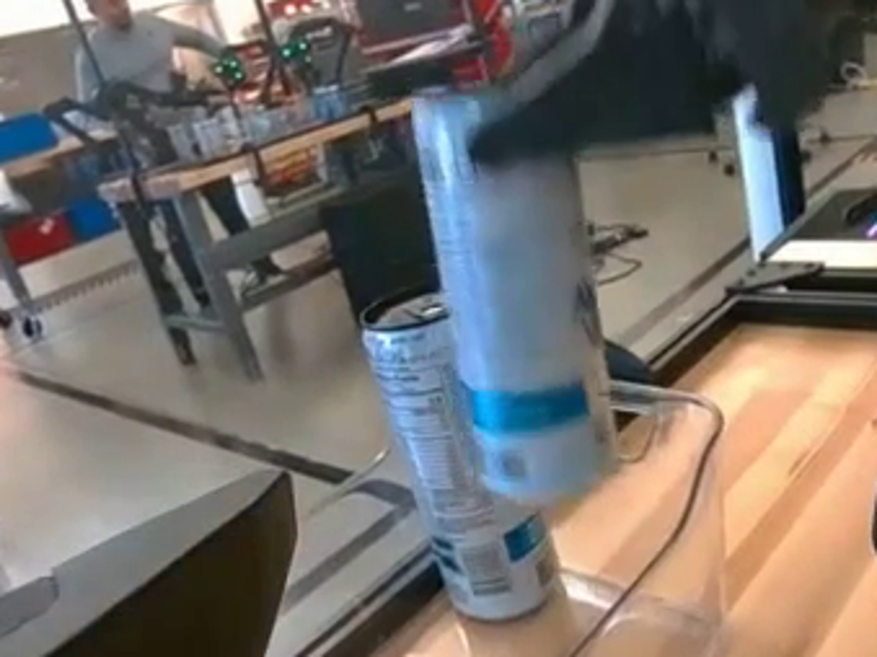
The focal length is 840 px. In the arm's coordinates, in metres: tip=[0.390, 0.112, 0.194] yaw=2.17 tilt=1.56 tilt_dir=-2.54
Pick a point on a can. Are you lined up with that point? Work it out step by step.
Can: at (490, 531)
Spot straight below the gripper: below the image
Error right in the image ≈ -0.058 m
Error up in the image ≈ 0.237 m
Image right, in the arm's axes = (cos(yaw), sin(yaw)) = (cos(2.17), sin(2.17)) = (-0.564, 0.826)
Image up, in the arm's axes = (-sin(yaw), cos(yaw)) = (-0.826, -0.564)
Move = error right × image right + error up × image up = -0.058 × (-0.564, 0.826) + 0.237 × (-0.826, -0.564) = (-0.163, -0.182) m
New position = tip + move = (0.390, 0.112) + (-0.163, -0.182) = (0.227, -0.070) m
Length of the move = √((-0.163)² + (-0.182)²) = 0.244 m
Lined up (within 0.02 m)? 0.244 ≥ 0.02, so no
